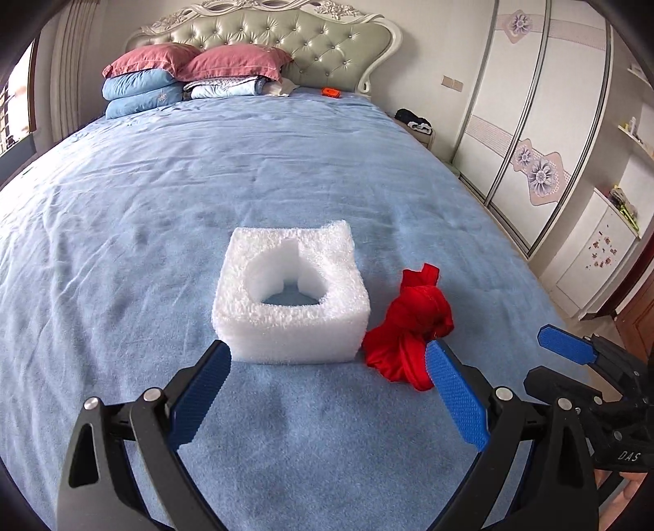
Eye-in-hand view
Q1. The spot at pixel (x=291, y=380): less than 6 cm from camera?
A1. No

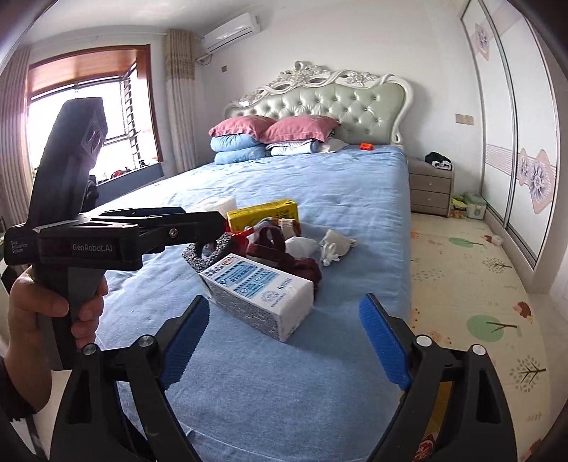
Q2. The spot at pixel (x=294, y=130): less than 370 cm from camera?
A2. Yes

